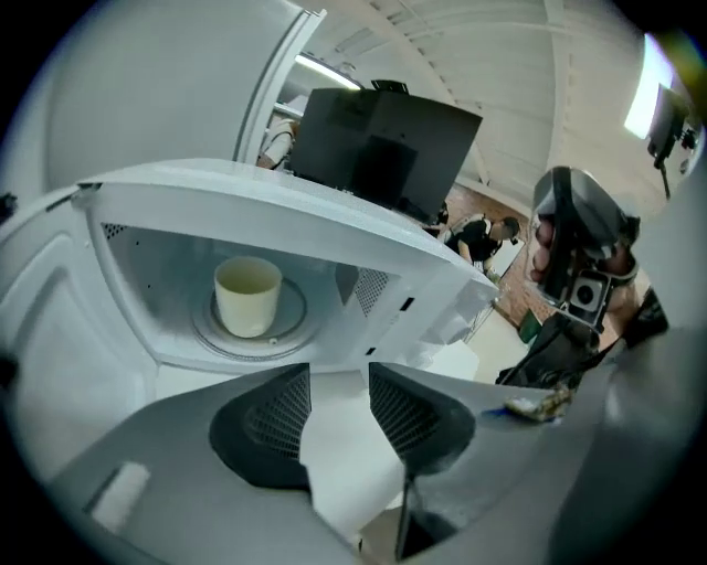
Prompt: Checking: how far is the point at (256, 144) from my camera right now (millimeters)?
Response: 321 mm

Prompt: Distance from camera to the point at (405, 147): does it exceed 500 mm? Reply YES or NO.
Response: YES

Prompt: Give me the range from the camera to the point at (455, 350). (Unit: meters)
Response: 0.471 m

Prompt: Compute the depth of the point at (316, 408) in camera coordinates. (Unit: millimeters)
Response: 215 mm

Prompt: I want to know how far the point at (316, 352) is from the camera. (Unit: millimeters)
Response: 253 mm

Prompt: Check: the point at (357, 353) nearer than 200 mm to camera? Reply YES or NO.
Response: NO

